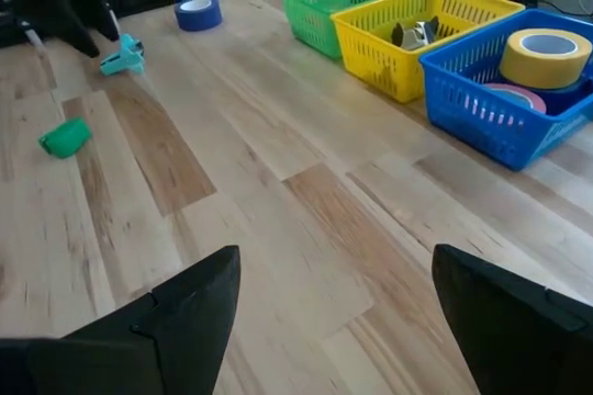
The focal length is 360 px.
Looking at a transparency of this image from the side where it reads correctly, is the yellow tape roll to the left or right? right
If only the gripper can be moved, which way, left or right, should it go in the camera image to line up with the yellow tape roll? right
